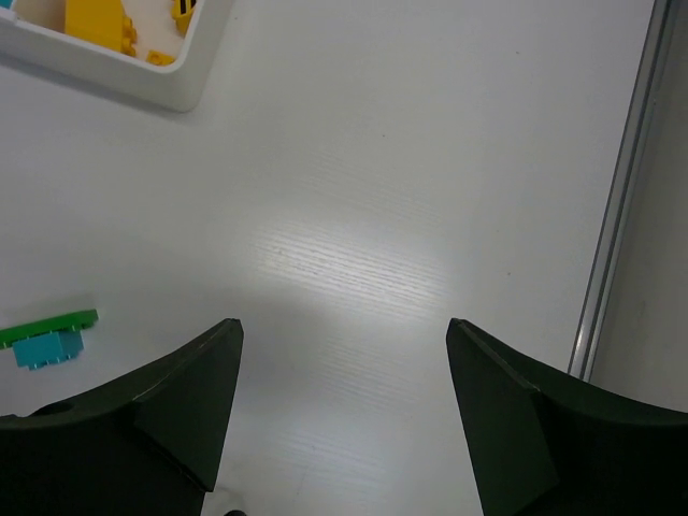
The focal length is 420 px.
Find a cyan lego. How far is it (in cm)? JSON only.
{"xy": [44, 349], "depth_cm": 30.7}
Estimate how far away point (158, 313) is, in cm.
34.7
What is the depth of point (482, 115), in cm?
39.5
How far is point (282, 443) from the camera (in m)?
0.357
